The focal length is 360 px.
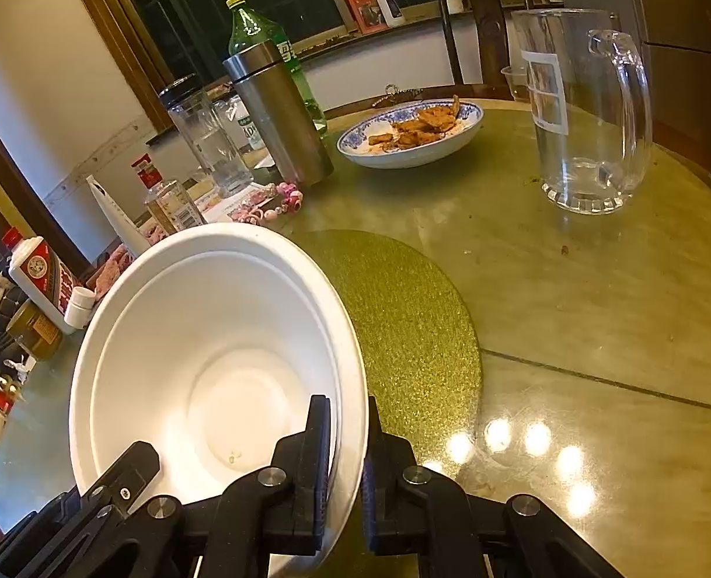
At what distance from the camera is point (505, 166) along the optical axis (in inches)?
13.77

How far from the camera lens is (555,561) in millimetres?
49

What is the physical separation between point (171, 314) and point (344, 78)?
1.469m

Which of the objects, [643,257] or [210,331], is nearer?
[210,331]

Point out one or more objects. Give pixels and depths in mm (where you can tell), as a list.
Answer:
- bowls (211, 355): 173 mm
- glass pitcher (585, 109)

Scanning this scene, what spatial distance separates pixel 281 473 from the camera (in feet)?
0.250

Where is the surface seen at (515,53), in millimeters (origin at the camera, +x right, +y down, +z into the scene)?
(553, -815, 950)

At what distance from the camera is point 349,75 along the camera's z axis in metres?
1.318

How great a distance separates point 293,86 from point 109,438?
389 millimetres

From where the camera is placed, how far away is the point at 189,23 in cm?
117.6

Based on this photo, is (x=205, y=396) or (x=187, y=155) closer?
(x=205, y=396)

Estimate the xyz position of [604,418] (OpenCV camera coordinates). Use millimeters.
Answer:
(137, 67, 152)

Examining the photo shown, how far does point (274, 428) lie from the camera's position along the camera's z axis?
0.499 feet

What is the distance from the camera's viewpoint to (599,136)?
179 mm

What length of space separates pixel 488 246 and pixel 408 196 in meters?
0.119

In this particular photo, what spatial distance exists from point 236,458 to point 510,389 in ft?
0.498

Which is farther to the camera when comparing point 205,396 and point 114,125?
point 114,125

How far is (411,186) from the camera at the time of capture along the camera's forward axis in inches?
14.73
